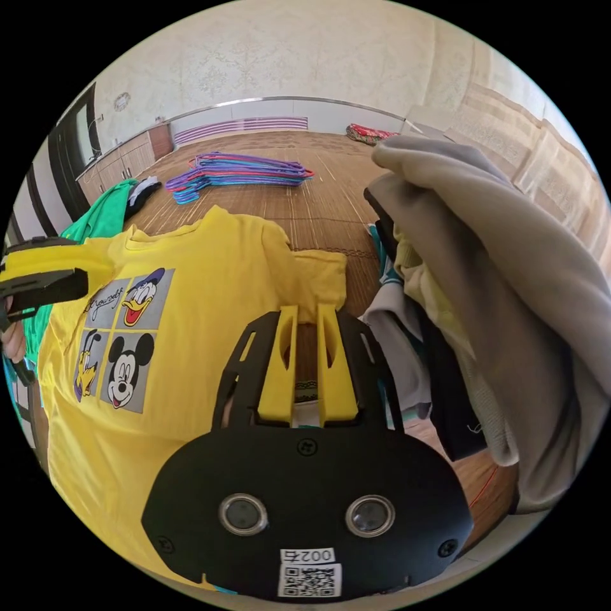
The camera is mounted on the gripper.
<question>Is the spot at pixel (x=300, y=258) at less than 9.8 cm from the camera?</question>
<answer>Nope</answer>
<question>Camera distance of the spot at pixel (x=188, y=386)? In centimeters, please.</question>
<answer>13.5 cm</answer>
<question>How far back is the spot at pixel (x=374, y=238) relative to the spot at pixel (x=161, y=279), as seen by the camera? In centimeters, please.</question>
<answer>8.2 cm</answer>
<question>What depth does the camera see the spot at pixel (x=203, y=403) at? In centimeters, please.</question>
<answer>13.0 cm</answer>
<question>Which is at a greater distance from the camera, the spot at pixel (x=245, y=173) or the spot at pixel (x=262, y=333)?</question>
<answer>The spot at pixel (x=245, y=173)</answer>
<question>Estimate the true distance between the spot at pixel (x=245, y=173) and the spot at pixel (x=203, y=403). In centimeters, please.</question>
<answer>43.5 cm</answer>
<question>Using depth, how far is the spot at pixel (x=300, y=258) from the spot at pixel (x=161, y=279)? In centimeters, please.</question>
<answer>19.1 cm</answer>
